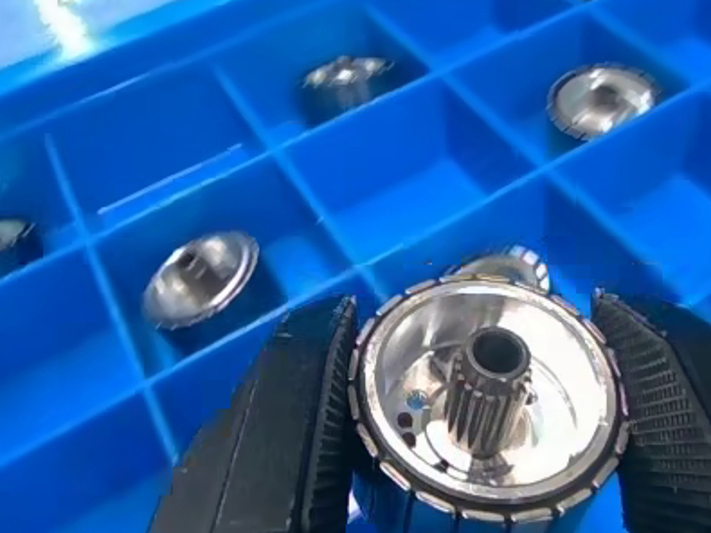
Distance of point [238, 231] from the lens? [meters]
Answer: 0.208 m.
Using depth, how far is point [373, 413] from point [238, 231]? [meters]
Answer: 0.134 m.
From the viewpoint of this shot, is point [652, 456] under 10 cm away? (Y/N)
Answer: Y.
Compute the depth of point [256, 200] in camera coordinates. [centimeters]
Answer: 20.5 cm.
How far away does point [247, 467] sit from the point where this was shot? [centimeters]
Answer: 6.6 cm.
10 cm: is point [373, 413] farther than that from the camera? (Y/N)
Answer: N.
